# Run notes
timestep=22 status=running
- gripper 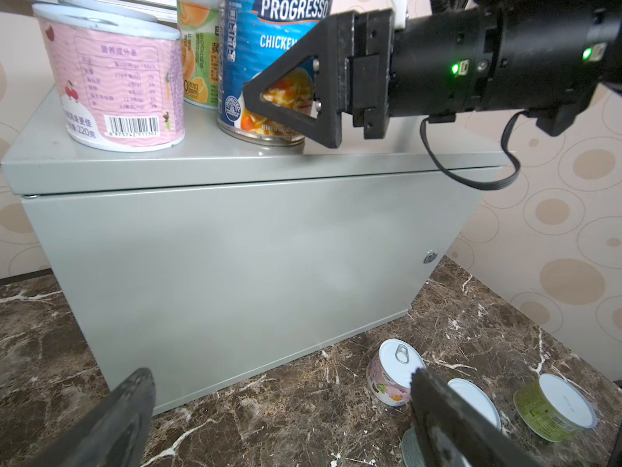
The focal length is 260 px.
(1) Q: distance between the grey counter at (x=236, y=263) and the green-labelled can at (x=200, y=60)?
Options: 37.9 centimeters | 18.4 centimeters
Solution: 18.4 centimeters
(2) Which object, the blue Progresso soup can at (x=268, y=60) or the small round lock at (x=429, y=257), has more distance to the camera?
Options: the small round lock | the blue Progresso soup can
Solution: the small round lock
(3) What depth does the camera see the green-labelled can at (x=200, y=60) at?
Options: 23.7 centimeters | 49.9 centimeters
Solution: 23.7 centimeters
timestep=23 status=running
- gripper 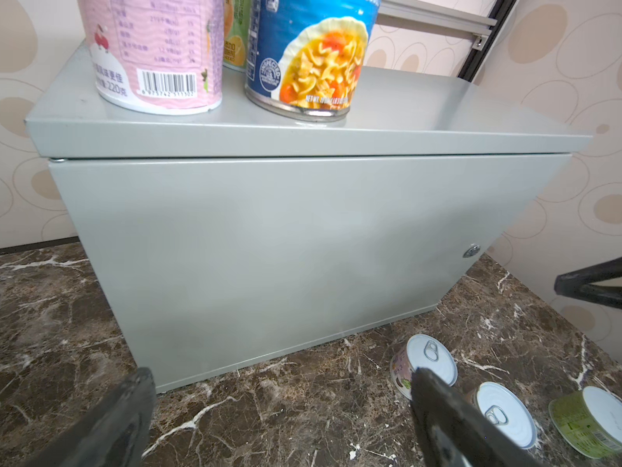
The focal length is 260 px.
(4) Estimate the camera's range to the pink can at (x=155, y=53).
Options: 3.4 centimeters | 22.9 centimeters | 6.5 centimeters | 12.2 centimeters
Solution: 12.2 centimeters
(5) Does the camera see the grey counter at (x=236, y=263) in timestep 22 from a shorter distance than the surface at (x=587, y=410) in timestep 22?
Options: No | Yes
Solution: Yes
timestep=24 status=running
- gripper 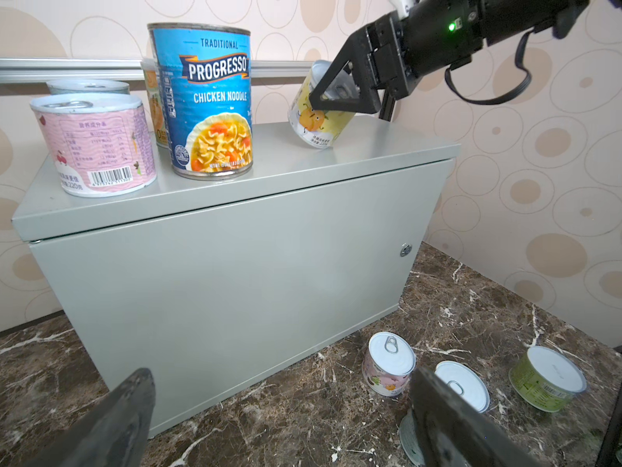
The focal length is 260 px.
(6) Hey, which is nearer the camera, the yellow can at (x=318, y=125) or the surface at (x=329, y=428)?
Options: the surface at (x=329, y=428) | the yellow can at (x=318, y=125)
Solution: the yellow can at (x=318, y=125)
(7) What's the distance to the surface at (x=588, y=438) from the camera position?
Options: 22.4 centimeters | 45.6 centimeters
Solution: 45.6 centimeters
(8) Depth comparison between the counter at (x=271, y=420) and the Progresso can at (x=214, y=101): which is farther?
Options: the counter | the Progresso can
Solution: the counter
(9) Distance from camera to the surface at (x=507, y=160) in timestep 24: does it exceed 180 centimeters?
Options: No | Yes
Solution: No
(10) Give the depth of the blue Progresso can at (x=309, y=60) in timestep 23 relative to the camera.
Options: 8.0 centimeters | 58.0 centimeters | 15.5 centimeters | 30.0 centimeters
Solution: 15.5 centimeters
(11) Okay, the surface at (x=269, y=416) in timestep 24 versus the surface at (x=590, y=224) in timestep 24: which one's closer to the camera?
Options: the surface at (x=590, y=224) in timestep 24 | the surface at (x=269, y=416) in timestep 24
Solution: the surface at (x=269, y=416) in timestep 24
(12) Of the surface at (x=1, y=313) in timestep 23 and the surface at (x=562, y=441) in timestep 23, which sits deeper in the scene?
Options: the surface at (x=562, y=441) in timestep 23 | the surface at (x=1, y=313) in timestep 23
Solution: the surface at (x=562, y=441) in timestep 23
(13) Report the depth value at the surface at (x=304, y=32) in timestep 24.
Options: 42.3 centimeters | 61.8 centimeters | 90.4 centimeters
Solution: 61.8 centimeters
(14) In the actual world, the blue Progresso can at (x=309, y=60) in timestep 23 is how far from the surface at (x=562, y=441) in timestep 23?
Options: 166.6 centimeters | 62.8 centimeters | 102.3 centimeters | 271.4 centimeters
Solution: 62.8 centimeters
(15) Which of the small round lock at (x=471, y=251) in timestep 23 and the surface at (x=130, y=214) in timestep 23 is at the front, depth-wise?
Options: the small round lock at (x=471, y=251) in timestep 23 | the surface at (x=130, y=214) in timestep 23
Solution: the surface at (x=130, y=214) in timestep 23
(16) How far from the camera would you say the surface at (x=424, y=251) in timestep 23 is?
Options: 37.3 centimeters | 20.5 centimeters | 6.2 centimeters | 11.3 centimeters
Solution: 37.3 centimeters
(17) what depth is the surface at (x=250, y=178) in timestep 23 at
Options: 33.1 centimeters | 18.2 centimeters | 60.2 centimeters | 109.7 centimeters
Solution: 18.2 centimeters
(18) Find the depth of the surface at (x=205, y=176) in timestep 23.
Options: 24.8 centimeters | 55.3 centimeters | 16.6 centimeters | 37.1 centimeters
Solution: 16.6 centimeters
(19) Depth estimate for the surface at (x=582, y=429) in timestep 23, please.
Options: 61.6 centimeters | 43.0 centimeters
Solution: 43.0 centimeters
